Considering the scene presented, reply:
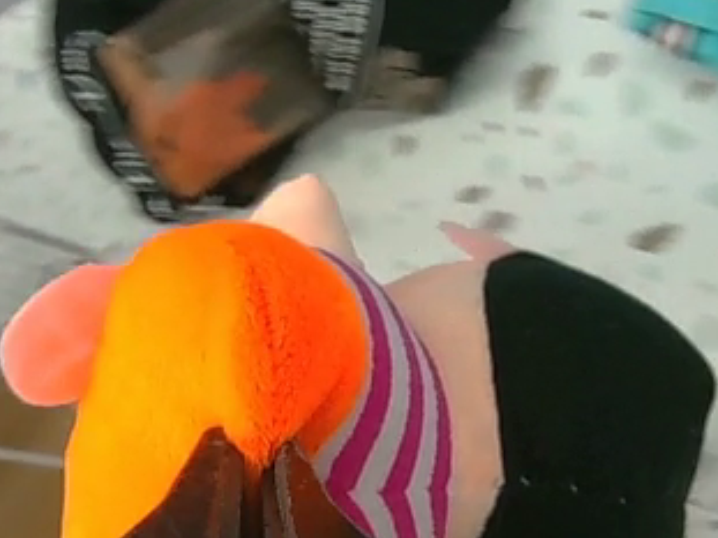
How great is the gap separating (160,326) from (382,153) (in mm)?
366

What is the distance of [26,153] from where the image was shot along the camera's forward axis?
683mm

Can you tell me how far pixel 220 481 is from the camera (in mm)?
111

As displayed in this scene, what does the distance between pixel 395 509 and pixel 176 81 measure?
36.2cm

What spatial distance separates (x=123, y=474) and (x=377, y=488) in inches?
1.60

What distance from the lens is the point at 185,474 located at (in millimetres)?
116

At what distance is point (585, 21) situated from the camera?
45.4 cm

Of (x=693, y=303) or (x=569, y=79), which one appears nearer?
(x=693, y=303)

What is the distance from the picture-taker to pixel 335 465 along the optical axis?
0.444 feet

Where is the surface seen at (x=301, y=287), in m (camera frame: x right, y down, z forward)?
(-0.009, 0.003, 0.141)

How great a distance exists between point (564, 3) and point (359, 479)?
37.4 cm

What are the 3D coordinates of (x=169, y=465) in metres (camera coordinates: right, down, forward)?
(-0.028, 0.029, 0.133)

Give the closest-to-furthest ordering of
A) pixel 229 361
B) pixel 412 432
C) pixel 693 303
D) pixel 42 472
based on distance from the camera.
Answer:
pixel 229 361 < pixel 412 432 < pixel 693 303 < pixel 42 472

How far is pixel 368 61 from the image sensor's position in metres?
0.44

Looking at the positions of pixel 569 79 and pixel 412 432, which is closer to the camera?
pixel 412 432

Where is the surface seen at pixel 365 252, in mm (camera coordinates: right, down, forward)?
(3, -8, 491)

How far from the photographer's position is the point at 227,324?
13.4cm

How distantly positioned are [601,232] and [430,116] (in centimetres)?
11.5

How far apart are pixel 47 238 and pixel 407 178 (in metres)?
0.29

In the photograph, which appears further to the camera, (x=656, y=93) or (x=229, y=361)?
(x=656, y=93)

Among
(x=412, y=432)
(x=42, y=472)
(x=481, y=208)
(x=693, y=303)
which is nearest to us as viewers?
(x=412, y=432)

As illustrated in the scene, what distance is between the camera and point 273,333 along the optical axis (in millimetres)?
132

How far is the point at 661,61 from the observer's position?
0.43m
